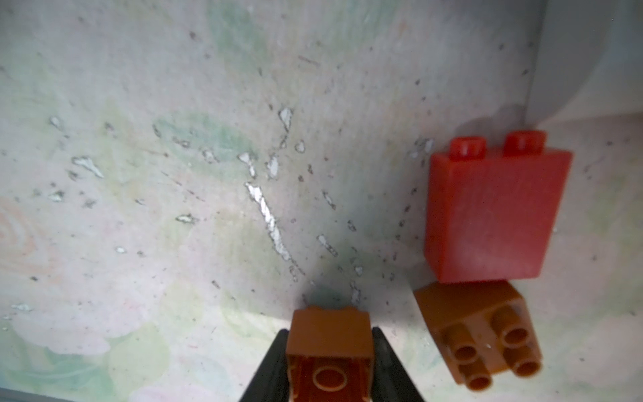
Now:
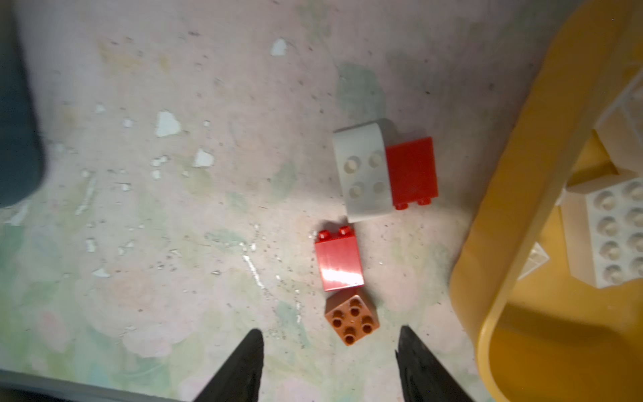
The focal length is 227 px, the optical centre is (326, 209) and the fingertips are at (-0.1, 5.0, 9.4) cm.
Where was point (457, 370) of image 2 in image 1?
out of view
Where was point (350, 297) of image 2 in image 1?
[497, 302]
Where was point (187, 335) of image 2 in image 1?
[135, 326]
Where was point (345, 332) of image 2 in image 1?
[475, 370]
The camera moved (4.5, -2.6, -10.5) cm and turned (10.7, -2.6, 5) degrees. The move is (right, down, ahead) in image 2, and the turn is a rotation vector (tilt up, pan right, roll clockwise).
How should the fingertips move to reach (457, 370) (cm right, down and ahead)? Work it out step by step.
In image 1: out of view, so can't triangulate
Depth by eye ~ 19.7 cm
Right of the camera ~ 11.4 cm
Down from the camera ~ 13.1 cm
From the fingertips = (right, down, depth) - fingertips = (11.4, 13.1, 19.7) - (-0.1, 5.0, 9.4) = (11.5, 8.1, 10.3) cm
Would the fingertips close on that exact spot? no
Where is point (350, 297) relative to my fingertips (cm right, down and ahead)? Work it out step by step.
In image 1: (497, 302)
Lens distortion: small
Without the rotation = (497, 302) rotated by (-10.7, 2.6, -5) degrees = (543, 343)
Disparity in x = 543 - 350 = 193 px
Pixels from centre = 543 - 326 = 217 px
Depth = (focal length * move right - pixels from centre * move ahead) / disparity = (227 * 4.5 - 217 * (-10.5)) / 193 = (1021.5 - (-2278.5)) / 193 = 3300 / 193 = 17.1 cm
Right of the camera ~ 1.8 cm
Down from the camera ~ 6.2 cm
From the fingertips = (right, down, depth) - fingertips = (1.8, 6.2, 17.1) - (-0.1, 5.0, 9.4) = (1.9, 1.2, 7.7) cm
Would the fingertips close on that exact spot? no
